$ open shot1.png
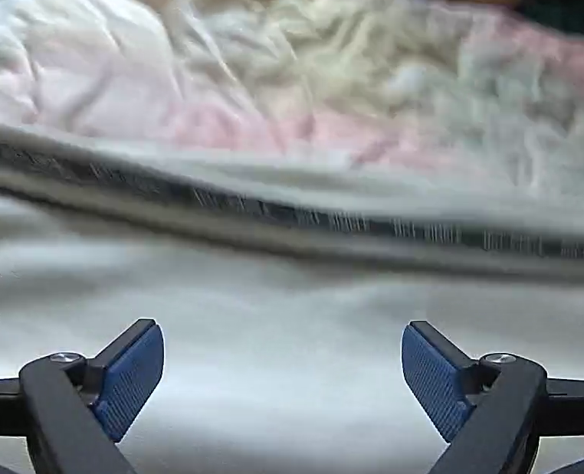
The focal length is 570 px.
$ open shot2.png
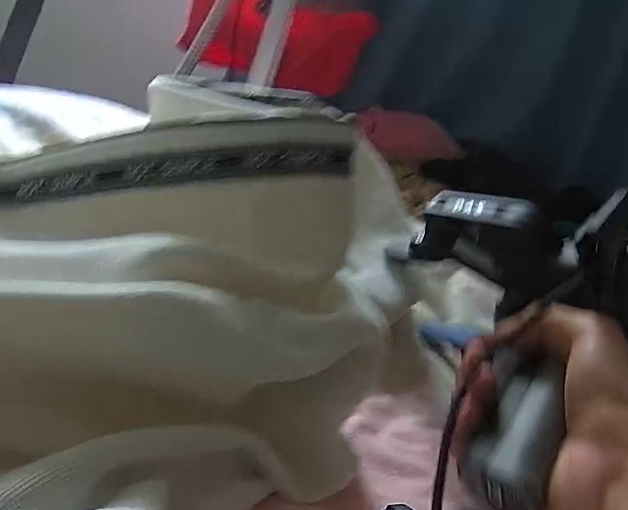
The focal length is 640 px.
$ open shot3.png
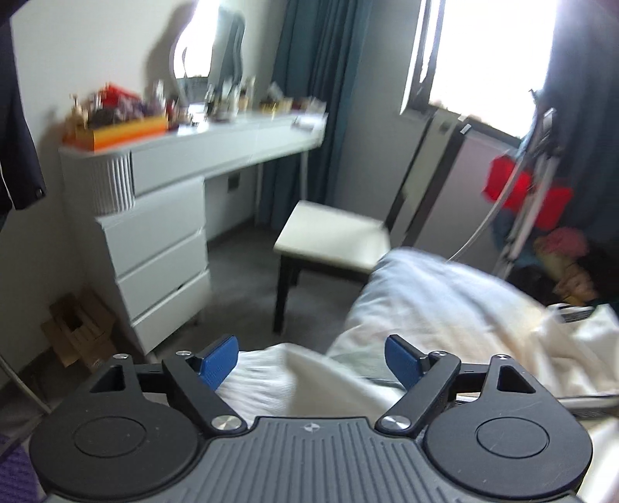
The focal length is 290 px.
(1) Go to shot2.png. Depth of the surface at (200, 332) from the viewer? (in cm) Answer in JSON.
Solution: {"value_cm": 23.0}
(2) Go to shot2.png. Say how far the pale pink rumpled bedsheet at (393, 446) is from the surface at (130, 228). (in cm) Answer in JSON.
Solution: {"value_cm": 17.6}
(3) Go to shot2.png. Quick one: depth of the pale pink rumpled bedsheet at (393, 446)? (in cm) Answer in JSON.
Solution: {"value_cm": 32.9}
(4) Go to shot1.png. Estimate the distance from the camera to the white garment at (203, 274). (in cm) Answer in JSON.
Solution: {"value_cm": 29.6}
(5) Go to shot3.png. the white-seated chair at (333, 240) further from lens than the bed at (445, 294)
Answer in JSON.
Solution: {"value": true}
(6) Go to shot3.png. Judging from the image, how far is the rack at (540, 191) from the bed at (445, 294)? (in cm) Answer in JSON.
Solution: {"value_cm": 72.2}
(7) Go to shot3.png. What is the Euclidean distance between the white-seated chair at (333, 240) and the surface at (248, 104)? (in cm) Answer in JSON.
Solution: {"value_cm": 79.9}
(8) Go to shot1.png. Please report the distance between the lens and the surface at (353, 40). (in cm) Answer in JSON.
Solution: {"value_cm": 56.7}
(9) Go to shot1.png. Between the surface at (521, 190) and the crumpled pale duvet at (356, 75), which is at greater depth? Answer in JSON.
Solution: {"value": "crumpled pale duvet at (356, 75)"}
